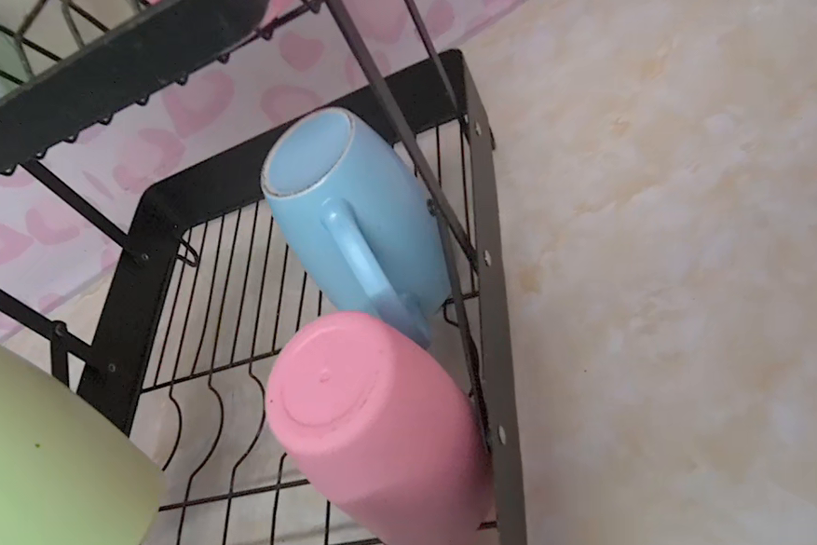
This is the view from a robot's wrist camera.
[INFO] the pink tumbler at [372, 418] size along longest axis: 118 millimetres
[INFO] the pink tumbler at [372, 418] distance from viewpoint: 226 millimetres
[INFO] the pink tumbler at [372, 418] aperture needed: 67 millimetres
